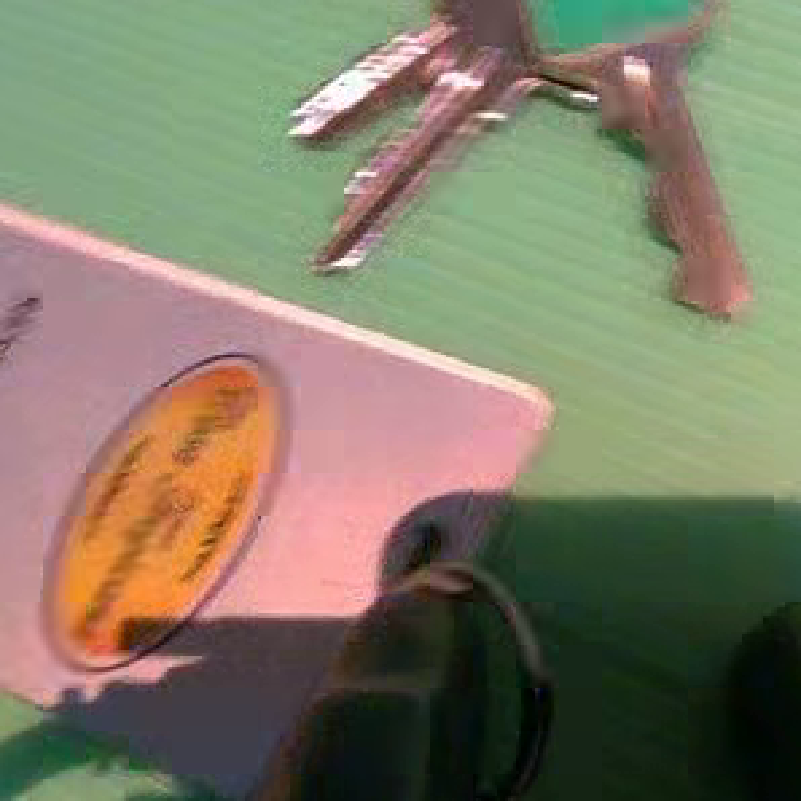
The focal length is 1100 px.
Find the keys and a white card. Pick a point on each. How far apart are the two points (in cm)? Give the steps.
Keys: pixel (546, 49), depth: about 11.9 cm
White card: pixel (116, 495), depth: about 11.8 cm
Difference across the image: about 6.7 cm
Depth difference = 11.9 - 11.8 = 0.1 cm
Total distance = sqrt(difference across the image^2 + depth difference^2) = sqrt(6.7^2 + 0.1^2) = 6.7 cm
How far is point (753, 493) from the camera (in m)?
0.108
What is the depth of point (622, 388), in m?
0.112
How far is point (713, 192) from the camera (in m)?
0.114
